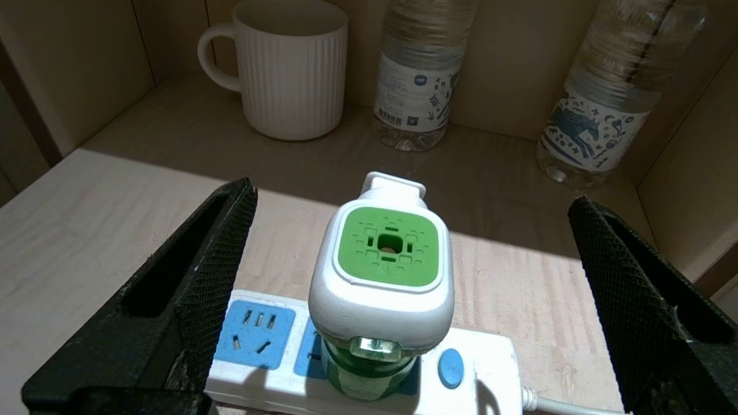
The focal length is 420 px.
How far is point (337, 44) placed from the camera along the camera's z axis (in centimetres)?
33.7

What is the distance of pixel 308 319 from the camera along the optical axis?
219 mm

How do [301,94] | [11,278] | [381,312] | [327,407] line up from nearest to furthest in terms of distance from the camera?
1. [381,312]
2. [327,407]
3. [11,278]
4. [301,94]

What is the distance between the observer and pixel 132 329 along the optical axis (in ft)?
0.228

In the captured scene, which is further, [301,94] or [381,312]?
[301,94]

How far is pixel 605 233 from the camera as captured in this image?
9.9 cm

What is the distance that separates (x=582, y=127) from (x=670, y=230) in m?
0.103

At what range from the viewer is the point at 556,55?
0.359 m

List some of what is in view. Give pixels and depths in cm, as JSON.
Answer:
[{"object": "strip", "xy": [475, 403], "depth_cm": 19.2}]

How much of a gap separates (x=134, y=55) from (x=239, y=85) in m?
0.106

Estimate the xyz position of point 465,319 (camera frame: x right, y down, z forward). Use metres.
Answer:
(0.059, 0.068, 0.256)

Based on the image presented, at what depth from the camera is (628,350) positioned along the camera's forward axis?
8.7 cm

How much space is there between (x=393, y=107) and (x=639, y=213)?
228 millimetres

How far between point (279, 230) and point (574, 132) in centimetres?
24.6

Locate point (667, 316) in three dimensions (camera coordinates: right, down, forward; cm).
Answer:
(5.6, 2.1, 7.8)

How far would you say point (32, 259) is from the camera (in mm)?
269

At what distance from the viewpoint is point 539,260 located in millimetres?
296
